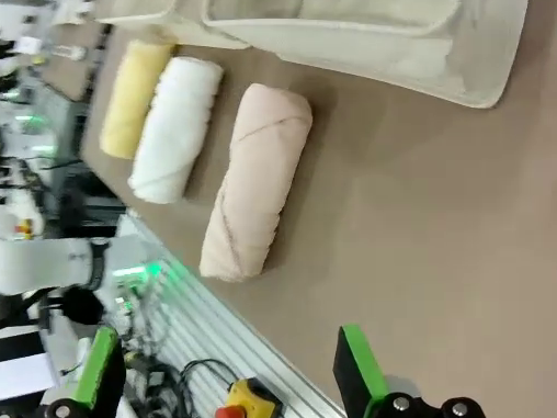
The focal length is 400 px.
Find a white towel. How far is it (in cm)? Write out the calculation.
Pixel: (175, 126)
Edges: (153, 202), (195, 59)
Size in pixels = √((195 − 153)² + (202 − 59)²) = 149 px
Real size ≈ 20.8 cm
Distance from the camera = focal length × real size / size in pixels = 400 × 20.8 / 149 = 55.8 cm
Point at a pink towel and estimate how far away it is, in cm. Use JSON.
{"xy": [273, 121], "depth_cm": 37.8}
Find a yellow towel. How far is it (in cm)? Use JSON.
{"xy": [144, 63], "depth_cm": 61.1}
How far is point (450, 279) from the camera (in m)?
0.30
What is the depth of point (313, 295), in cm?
41.3
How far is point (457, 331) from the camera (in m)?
0.29
